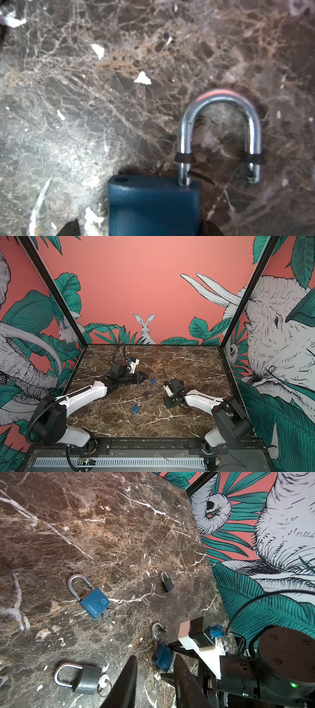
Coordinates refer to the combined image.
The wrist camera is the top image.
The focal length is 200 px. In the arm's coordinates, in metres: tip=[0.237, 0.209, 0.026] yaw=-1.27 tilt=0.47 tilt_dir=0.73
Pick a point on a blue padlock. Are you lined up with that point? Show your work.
Blue padlock: at (152, 211)
Where the gripper would land: (135, 232)
Error right in the picture ≈ 0.008 m
Error up in the picture ≈ 0.011 m
Picture right, in the arm's axes = (cos(yaw), sin(yaw)) = (cos(-1.27), sin(-1.27)) = (0.296, -0.955)
Picture up, in the arm's axes = (-sin(yaw), cos(yaw)) = (0.955, 0.296)
Move = error right · picture right + error up · picture up = 0.008 · (0.296, -0.955) + 0.011 · (0.955, 0.296) = (0.013, -0.004) m
Target = tip + move = (0.237, 0.209) + (0.013, -0.004) = (0.250, 0.205) m
Distance to move = √(0.013² + (-0.004)²) = 0.014 m
Lined up (within 0.02 m)? 0.014 < 0.02, so yes
